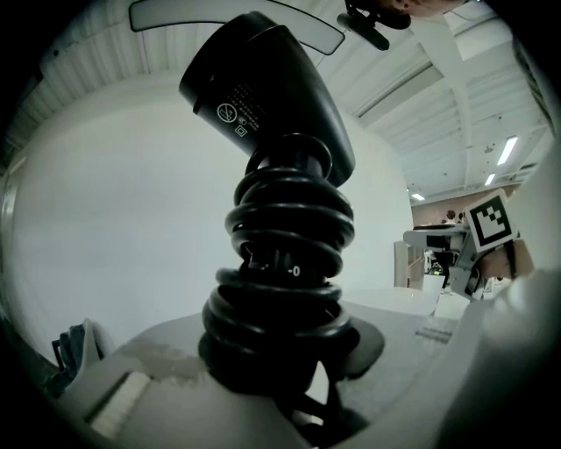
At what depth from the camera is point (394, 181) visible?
144.0 cm

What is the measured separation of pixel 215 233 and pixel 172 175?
368 mm

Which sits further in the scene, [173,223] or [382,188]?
[382,188]

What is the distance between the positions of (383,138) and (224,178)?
236.9cm

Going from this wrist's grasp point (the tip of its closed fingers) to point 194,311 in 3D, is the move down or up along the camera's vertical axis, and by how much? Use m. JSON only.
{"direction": "down", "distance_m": 0.346}

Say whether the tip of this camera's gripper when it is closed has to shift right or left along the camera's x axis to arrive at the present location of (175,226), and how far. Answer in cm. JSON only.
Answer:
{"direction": "left", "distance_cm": 49.8}

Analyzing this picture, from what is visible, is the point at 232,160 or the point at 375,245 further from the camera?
the point at 375,245

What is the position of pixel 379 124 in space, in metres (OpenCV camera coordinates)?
(1.160, -1.234, 1.165)

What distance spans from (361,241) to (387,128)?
1.791 m

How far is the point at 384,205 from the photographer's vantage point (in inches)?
47.25

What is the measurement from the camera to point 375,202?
1.130 meters

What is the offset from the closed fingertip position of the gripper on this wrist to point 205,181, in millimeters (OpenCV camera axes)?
(-392, -270, 467)

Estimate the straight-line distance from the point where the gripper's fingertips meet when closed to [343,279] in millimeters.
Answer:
900

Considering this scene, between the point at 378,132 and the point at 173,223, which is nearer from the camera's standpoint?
the point at 173,223

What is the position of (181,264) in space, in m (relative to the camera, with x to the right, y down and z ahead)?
(-0.457, 0.172, 0.495)

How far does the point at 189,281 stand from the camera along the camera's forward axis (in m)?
0.498

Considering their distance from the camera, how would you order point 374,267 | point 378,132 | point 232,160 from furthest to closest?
point 378,132, point 374,267, point 232,160

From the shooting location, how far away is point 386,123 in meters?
1.247

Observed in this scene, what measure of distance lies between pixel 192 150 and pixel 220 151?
15.1 cm

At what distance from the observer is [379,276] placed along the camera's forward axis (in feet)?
3.419

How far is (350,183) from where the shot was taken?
3.261ft

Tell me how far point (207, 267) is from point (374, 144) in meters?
2.144

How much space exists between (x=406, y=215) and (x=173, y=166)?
8.175 ft

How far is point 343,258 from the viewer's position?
2.834 ft

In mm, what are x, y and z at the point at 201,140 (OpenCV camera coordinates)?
(-452, -468, 581)

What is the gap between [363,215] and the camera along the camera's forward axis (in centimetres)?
101.2

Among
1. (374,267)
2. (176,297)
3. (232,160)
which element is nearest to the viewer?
(176,297)
